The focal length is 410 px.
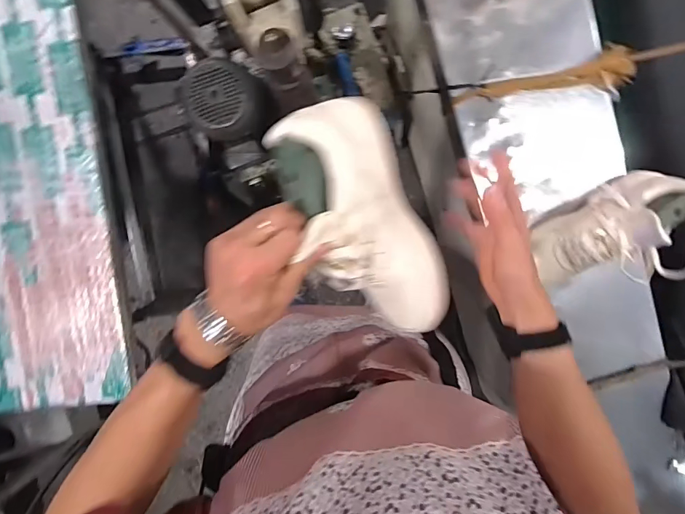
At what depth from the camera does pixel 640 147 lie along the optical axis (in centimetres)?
68.8

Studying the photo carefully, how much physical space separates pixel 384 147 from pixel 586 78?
442 millimetres

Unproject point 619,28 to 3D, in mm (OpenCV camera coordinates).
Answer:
(444, -366, 657)

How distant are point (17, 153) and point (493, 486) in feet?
2.734

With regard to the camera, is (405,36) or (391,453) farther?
(405,36)

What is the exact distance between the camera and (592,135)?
0.679 metres

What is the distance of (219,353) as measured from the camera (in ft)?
1.229

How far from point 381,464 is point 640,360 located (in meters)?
0.622

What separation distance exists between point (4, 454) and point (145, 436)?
4.272ft

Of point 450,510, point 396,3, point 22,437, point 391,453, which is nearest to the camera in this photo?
point 450,510

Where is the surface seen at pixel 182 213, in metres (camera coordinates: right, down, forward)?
(-0.590, -0.160, 1.513)

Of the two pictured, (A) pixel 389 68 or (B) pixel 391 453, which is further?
(A) pixel 389 68

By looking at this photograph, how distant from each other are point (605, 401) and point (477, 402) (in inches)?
19.55

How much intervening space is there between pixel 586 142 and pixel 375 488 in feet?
2.158

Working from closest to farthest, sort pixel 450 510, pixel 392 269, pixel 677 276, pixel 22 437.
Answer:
pixel 450 510
pixel 392 269
pixel 677 276
pixel 22 437

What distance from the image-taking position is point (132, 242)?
136.2cm

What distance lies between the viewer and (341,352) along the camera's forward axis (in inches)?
23.59

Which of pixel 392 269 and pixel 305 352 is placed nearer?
pixel 392 269

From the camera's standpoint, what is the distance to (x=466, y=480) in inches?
11.39

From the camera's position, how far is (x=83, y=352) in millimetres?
712

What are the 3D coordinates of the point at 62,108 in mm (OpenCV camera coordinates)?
(-458, -244, 673)

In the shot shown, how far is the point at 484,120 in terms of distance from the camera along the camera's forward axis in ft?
2.169

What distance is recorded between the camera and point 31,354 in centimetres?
71.3
